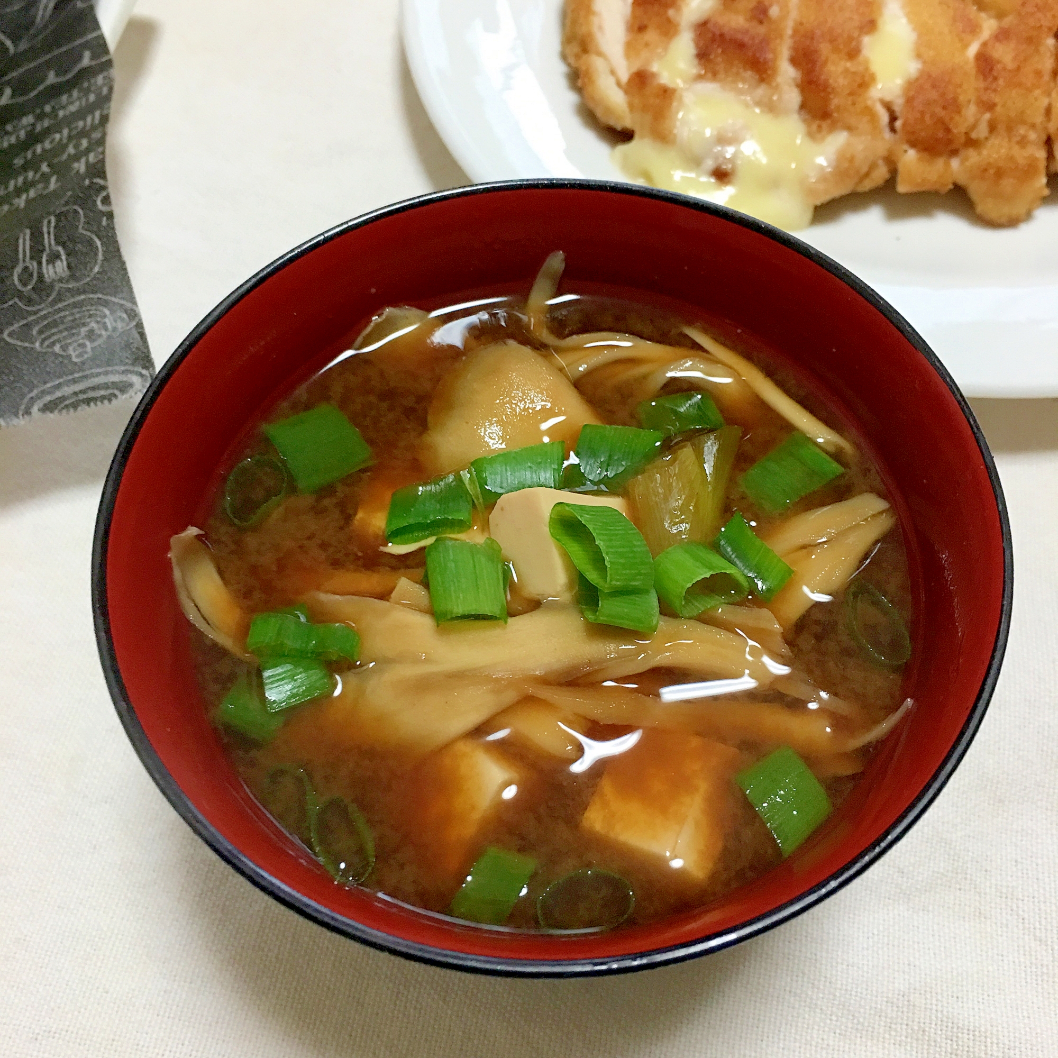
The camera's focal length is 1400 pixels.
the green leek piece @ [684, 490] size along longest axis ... 2 cm
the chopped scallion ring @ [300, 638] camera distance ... 18 cm
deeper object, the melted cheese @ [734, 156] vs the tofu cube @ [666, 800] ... the melted cheese
